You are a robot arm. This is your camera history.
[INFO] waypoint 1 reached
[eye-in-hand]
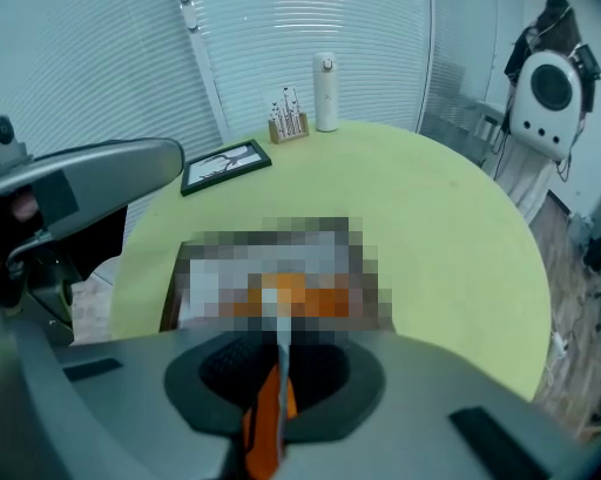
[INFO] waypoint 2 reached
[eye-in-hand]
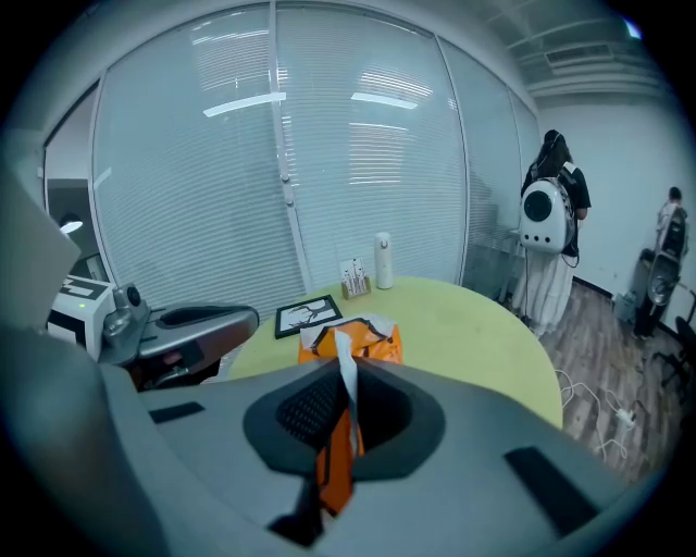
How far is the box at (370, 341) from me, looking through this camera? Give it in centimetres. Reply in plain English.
Close to 10.6 centimeters.
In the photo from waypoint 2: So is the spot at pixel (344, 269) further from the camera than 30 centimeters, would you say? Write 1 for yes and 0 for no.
1
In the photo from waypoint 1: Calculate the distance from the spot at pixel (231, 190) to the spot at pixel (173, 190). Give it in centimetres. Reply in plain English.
Around 16.2 centimeters.
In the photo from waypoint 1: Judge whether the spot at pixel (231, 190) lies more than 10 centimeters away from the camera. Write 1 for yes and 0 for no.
1
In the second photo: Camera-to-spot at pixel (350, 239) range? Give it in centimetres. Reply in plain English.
Roughly 74.4 centimeters.
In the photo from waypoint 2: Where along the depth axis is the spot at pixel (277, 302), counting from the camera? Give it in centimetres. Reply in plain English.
About 73.7 centimeters.
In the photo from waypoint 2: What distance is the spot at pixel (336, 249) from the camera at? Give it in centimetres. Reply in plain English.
It's 74.2 centimeters away.
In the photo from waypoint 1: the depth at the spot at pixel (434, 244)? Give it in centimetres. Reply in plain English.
Estimated at 20.4 centimeters.
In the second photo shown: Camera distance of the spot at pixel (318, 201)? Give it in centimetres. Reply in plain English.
It's 64.1 centimeters away.
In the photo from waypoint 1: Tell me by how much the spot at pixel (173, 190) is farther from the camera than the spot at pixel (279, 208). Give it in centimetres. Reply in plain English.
6.4 centimeters behind.
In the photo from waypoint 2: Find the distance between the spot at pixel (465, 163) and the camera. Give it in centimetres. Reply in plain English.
75.6 centimeters or so.
